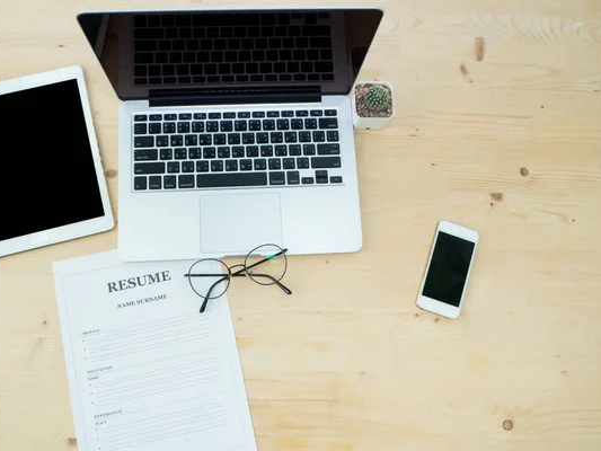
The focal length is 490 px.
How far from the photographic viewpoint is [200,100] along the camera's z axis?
29.9 inches

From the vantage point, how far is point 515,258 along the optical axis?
0.78 meters

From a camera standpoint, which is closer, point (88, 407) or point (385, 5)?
point (88, 407)

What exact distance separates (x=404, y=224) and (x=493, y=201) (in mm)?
152

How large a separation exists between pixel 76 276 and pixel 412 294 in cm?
51

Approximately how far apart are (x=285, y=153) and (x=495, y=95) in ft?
1.22

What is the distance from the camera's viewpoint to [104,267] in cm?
73

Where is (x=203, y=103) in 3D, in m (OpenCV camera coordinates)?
(-0.15, -0.19, 0.76)

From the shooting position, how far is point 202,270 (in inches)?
29.2

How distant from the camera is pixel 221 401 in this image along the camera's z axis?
0.71m

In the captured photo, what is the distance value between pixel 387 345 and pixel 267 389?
191mm

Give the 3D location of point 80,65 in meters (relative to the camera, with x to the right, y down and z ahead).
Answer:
(-0.36, -0.26, 0.79)

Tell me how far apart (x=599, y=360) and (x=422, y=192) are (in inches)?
14.6

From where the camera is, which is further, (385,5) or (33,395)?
(385,5)

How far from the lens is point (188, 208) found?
29.0 inches

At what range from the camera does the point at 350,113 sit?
79 cm

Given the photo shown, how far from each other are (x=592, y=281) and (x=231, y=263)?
566mm

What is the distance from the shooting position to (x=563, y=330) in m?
0.77

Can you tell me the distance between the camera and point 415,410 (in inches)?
28.8

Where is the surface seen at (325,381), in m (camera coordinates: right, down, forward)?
(0.04, 0.23, 0.73)
